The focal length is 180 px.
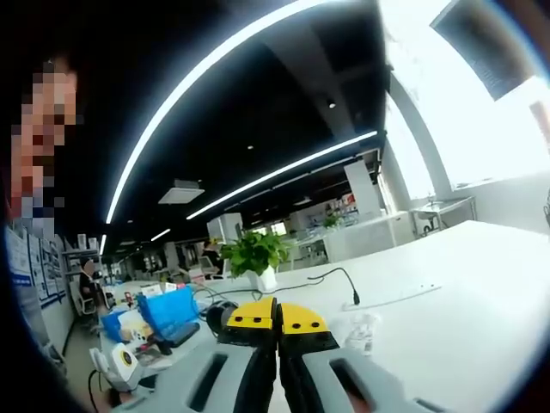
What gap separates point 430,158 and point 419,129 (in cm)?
41.5

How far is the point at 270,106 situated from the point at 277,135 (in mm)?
759

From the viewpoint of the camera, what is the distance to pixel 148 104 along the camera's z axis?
1442 mm

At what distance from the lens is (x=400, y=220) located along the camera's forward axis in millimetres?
2430

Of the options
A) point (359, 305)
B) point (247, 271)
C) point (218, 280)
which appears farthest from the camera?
point (218, 280)

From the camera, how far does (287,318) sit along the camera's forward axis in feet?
0.275

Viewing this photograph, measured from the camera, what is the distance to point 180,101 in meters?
1.680

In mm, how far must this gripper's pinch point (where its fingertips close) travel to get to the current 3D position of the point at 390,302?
404

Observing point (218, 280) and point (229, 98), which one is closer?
point (218, 280)

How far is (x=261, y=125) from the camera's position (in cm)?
267.5

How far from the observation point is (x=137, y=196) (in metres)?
3.257

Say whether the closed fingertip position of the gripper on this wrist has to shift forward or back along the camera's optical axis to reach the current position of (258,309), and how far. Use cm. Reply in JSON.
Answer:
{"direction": "back", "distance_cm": 3.6}

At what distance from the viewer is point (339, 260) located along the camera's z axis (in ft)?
3.680

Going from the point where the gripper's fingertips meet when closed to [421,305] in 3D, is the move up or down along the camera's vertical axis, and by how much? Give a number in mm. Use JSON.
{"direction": "down", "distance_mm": 160}

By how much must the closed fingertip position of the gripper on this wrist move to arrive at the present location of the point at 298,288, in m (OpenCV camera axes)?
(0.044, 0.283, 0.632)

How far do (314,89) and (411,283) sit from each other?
2.589 m

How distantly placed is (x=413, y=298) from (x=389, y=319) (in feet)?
0.326

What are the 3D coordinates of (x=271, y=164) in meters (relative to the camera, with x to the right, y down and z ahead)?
(-0.340, -1.079, 4.033)

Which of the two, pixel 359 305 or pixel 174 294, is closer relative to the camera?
pixel 359 305

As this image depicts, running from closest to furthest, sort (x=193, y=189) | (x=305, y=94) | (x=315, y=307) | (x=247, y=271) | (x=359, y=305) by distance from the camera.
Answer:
(x=359, y=305), (x=315, y=307), (x=247, y=271), (x=305, y=94), (x=193, y=189)

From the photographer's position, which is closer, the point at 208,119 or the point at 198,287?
the point at 198,287

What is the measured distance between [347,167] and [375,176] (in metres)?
1.152

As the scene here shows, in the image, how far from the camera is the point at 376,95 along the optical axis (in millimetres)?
2374

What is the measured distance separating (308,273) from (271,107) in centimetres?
231.9

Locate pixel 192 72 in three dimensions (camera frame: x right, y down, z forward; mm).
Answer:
(-868, -1288, 1140)

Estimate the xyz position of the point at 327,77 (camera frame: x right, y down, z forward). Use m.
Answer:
(0.563, -1.832, 1.924)

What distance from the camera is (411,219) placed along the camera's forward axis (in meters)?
2.278
